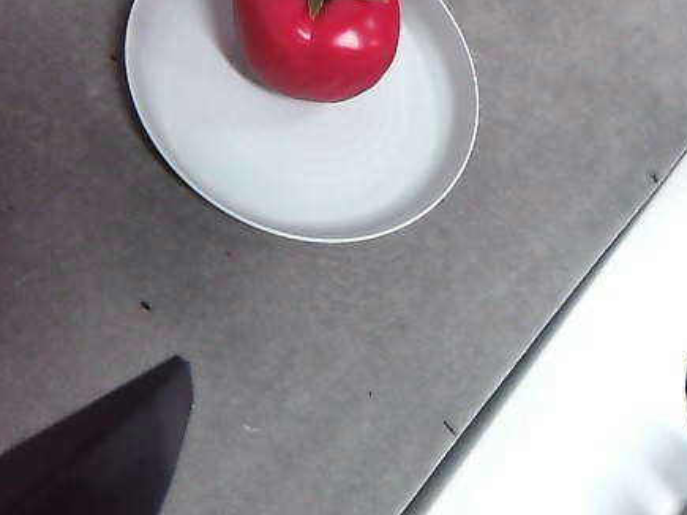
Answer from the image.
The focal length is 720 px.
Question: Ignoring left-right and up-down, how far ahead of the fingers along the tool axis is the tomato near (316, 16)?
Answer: 24.4 centimeters

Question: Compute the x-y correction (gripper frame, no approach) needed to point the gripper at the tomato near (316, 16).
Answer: left 6.0 centimeters, up 3.3 centimeters

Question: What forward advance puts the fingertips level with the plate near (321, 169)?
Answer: 25.5 centimeters

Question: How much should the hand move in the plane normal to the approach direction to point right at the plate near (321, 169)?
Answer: left 6.5 centimeters, down 4.7 centimeters

